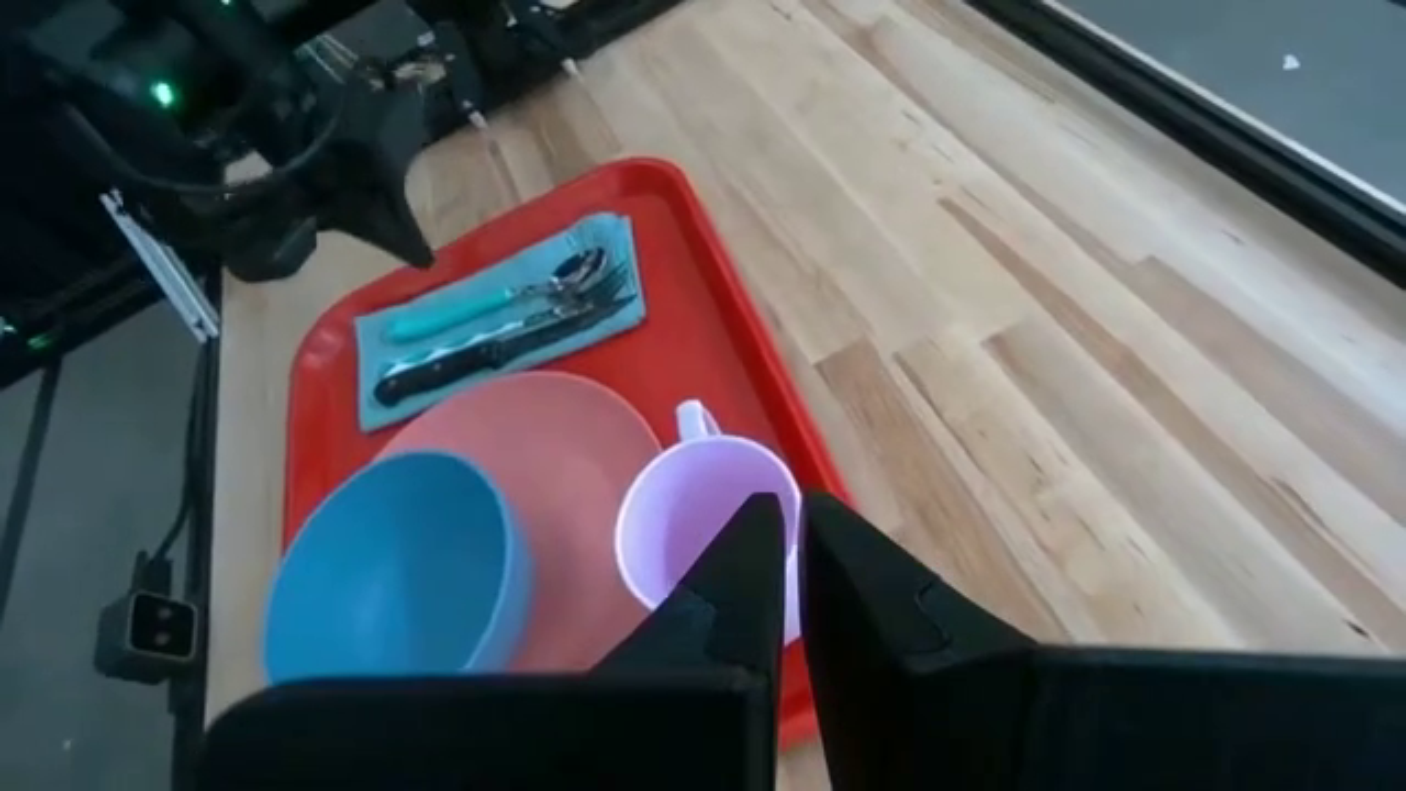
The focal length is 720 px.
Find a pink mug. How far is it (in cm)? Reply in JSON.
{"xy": [699, 480], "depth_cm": 35.1}
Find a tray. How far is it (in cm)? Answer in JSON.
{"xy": [699, 352], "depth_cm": 47.6}
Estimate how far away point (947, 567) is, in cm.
36.1
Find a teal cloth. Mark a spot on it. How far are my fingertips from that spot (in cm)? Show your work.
Where the fingertips would meet: at (788, 521), depth: about 10.9 cm
Teal cloth: at (603, 231), depth: about 55.9 cm
Forward = object depth - fingertip depth = 55.9 - 10.9 = 45.0 cm
Right of the fingertips: about -10.1 cm
Down from the fingertips: about -15.0 cm
Distance = sqrt(forward^2 + right^2 + down^2) = sqrt(45.0^2 + (-10.1)^2 + (-15.0)^2) = 48.5 cm
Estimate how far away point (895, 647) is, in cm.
6.1
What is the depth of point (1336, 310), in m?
0.368
